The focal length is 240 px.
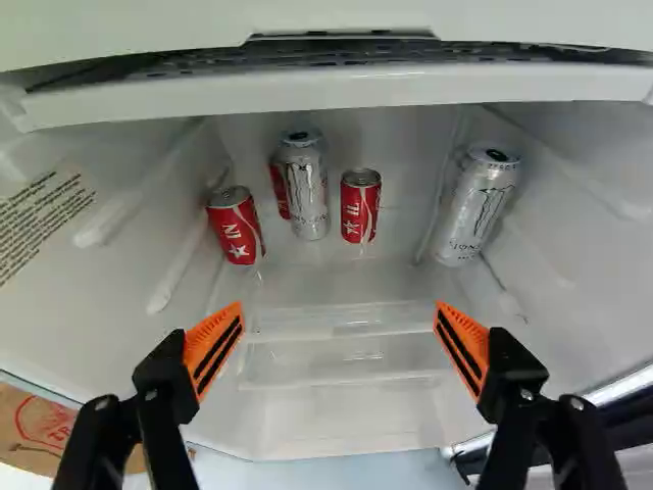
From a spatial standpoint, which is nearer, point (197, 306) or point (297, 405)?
point (197, 306)

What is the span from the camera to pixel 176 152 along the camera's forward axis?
0.859 ft

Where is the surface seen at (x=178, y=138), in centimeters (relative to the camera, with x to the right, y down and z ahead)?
(-17.6, -13.1, 26.8)

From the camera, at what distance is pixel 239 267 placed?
0.410 m

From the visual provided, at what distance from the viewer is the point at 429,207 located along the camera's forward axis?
1.582 ft

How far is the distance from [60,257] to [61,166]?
0.187 ft

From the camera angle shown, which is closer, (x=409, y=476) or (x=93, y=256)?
(x=93, y=256)

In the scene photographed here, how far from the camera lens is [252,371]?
43.6 cm

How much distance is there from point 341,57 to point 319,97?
0.083ft

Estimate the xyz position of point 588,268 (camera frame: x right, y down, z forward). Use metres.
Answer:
(0.227, 0.012, 0.214)

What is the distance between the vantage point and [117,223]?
0.188 metres

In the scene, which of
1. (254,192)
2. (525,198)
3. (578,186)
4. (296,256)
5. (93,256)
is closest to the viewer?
(93,256)

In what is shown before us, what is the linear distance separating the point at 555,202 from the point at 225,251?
15.33 inches

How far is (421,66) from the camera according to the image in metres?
0.116

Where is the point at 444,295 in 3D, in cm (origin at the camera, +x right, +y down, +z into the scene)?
(21.8, 8.0, 49.1)

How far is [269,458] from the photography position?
0.496 metres

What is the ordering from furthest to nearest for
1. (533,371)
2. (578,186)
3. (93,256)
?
(578,186) > (93,256) > (533,371)

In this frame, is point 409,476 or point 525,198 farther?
point 409,476

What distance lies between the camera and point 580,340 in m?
0.226

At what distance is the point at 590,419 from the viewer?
0.091m

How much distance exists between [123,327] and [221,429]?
259 millimetres

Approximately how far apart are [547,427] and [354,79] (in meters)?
0.180

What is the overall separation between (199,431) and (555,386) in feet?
1.374
